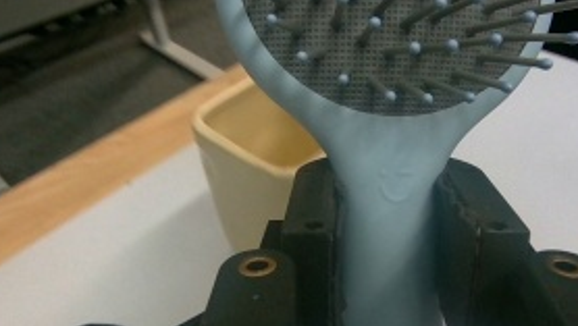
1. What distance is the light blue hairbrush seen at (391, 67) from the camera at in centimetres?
around 8.2 cm
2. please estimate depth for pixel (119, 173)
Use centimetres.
around 42.0 cm
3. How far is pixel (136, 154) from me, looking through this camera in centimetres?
around 43.6 cm
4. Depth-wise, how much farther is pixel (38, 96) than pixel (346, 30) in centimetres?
around 163.8 cm
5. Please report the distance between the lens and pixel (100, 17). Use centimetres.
around 213.3 cm
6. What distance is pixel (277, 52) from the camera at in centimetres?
around 8.6 cm
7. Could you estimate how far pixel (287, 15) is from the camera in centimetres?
around 8.5 cm
